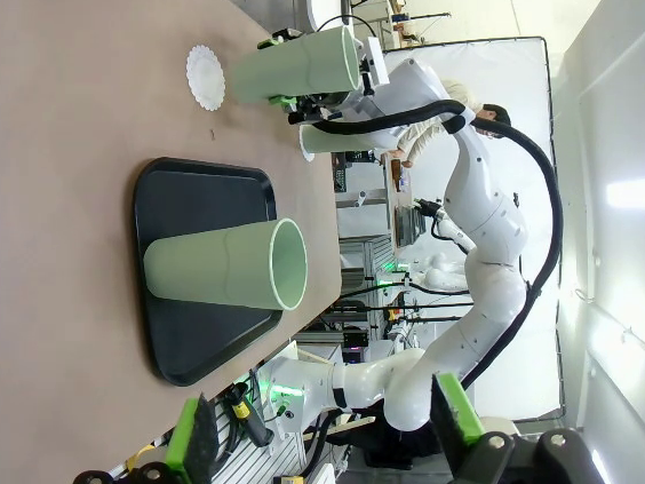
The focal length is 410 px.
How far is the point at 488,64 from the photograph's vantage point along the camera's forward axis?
3021mm

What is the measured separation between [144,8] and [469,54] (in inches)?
128.98

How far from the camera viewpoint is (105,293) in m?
0.360

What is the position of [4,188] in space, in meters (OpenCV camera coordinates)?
(-0.242, -0.040, 0.248)

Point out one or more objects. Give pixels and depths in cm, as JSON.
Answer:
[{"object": "black tray", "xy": [193, 198], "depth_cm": 51.7}]

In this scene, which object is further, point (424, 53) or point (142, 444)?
point (424, 53)

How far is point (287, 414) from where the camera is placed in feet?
2.888

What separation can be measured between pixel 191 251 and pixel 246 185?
299 mm

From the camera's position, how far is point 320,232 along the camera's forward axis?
1068 mm

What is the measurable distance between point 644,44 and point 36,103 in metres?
3.403

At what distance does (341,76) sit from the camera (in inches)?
18.84

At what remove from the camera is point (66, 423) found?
0.289 metres

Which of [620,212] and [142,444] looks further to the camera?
[620,212]

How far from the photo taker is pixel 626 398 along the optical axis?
8.490 feet

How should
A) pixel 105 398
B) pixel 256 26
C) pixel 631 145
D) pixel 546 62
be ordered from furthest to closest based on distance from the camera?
1. pixel 546 62
2. pixel 631 145
3. pixel 256 26
4. pixel 105 398

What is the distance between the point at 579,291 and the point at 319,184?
363.8cm

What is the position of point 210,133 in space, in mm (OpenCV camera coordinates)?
(-161, -157, 571)

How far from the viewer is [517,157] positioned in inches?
120.38
